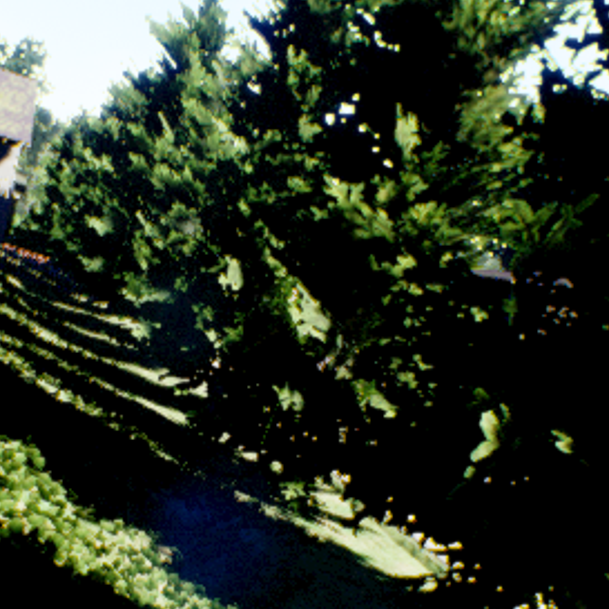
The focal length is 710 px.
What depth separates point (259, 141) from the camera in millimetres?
15396

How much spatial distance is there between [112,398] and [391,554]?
20.0 feet

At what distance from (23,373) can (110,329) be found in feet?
57.4

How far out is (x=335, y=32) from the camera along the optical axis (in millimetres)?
16160

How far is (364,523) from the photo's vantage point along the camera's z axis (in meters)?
12.2

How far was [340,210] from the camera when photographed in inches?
409

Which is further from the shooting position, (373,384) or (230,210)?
(230,210)

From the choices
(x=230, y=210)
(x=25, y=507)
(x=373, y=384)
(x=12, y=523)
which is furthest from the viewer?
(x=230, y=210)

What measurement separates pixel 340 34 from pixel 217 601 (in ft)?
43.9

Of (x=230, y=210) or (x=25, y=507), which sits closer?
(x=25, y=507)

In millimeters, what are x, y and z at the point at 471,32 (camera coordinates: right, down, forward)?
(2030, -3405, 10386)

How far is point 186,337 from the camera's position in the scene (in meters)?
15.7

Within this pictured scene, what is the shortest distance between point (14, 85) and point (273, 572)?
156ft

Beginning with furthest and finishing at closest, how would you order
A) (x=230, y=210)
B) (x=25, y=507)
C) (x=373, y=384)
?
(x=230, y=210)
(x=373, y=384)
(x=25, y=507)

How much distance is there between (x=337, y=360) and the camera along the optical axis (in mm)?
10514

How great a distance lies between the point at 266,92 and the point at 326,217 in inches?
261

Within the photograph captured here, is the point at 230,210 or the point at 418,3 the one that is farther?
the point at 230,210

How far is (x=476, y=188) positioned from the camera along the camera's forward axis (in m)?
11.6

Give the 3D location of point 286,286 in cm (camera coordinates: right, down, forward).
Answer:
(-46, -30, 1507)

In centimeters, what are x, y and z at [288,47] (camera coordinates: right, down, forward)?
(-50, -532, 1638)

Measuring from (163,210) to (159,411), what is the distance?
8.43m

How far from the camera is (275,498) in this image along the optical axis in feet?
37.1

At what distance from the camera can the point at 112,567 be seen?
5046 mm
